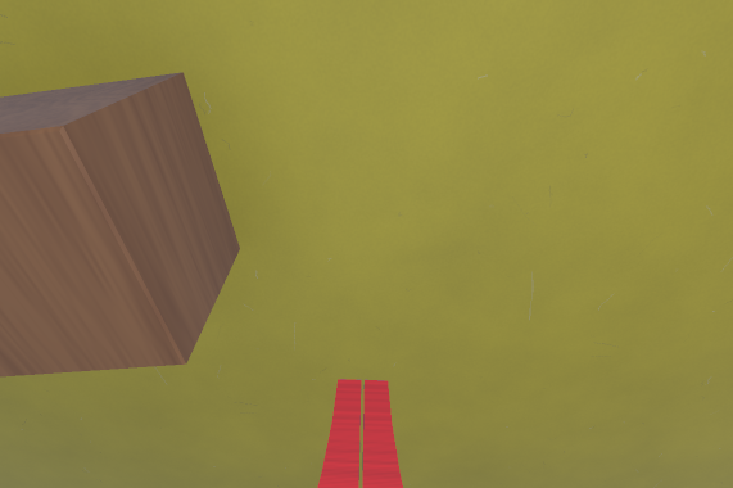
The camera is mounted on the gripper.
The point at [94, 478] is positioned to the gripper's left.
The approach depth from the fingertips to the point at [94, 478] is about four centimetres.
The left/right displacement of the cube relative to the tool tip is six centimetres to the left.
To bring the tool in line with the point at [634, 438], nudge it right.
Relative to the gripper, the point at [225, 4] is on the left.
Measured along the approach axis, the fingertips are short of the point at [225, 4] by four centimetres.
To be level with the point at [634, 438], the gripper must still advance five centimetres.
